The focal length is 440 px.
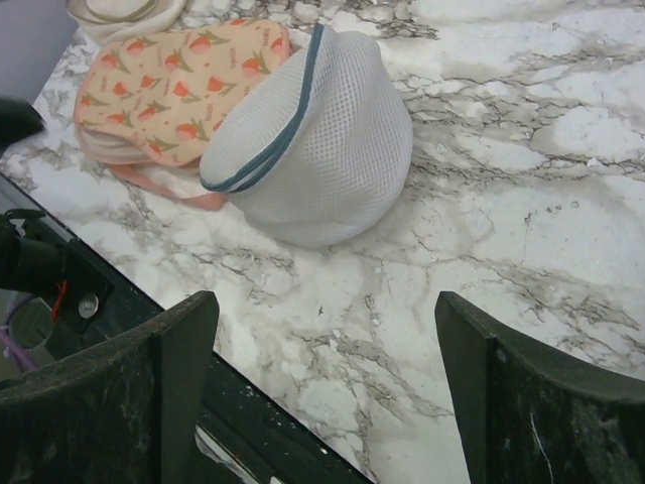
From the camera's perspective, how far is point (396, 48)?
1.429 feet

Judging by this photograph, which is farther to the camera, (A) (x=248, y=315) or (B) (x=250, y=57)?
(B) (x=250, y=57)

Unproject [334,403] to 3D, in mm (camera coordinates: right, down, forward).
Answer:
(10, 140, 376)

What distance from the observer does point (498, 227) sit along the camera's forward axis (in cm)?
35.3

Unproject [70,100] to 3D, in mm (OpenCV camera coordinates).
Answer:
(-362, -204, 643)

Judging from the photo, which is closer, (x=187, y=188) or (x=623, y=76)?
(x=623, y=76)

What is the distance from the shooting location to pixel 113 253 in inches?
20.91

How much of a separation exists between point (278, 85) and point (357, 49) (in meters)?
0.069

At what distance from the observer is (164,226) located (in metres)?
0.507

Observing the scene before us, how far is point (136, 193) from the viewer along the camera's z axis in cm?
54.0

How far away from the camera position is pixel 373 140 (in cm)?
33.5

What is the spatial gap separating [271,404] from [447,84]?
0.339 m

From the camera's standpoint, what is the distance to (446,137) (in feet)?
1.282

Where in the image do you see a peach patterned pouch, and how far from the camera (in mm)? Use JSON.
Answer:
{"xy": [175, 91], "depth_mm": 514}

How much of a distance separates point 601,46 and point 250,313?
1.285ft

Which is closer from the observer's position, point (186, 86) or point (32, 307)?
point (186, 86)

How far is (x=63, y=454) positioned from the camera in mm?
68

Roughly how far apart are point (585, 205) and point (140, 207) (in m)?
0.467

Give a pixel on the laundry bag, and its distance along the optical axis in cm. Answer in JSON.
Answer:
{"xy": [327, 141], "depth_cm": 31.2}
